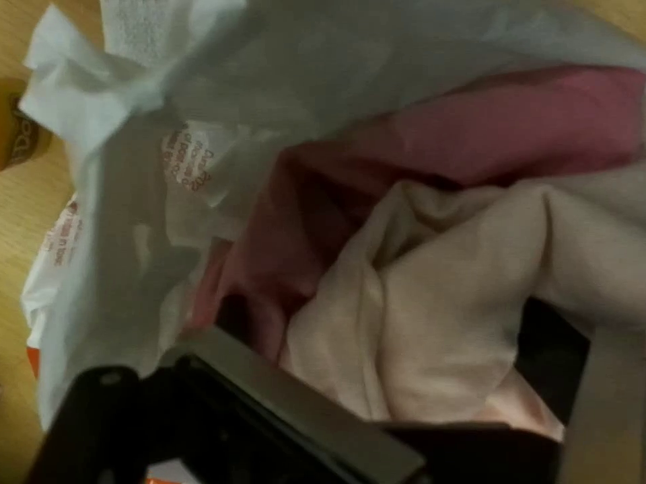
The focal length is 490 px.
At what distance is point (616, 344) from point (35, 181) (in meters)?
0.240

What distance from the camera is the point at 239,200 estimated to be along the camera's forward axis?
17.9 centimetres

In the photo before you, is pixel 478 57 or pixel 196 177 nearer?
pixel 478 57

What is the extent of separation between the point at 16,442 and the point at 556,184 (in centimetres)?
31.8

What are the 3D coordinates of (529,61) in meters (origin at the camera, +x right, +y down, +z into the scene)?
(0.060, -0.052, 0.149)

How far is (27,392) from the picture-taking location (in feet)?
0.891

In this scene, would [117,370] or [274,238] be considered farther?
[274,238]

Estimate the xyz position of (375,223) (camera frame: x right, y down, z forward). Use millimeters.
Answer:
(16, -6, 153)

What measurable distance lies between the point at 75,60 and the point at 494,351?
0.439ft

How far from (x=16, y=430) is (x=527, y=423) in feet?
0.926

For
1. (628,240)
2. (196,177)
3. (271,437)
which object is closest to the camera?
(271,437)

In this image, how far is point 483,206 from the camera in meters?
0.154

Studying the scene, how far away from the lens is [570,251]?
0.450 feet

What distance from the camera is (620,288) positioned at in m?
0.132

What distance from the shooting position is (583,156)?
152mm

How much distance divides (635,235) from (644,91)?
0.047 meters

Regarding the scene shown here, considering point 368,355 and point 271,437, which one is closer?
point 271,437

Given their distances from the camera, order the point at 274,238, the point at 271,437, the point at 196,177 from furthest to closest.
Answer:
the point at 196,177
the point at 274,238
the point at 271,437

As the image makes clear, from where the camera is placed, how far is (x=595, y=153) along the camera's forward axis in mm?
151

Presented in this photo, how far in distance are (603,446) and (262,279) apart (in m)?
0.095

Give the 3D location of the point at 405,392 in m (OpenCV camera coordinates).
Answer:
(0.023, 0.042, 0.141)

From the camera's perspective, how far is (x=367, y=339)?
0.141 metres

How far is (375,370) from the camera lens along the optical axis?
140 millimetres
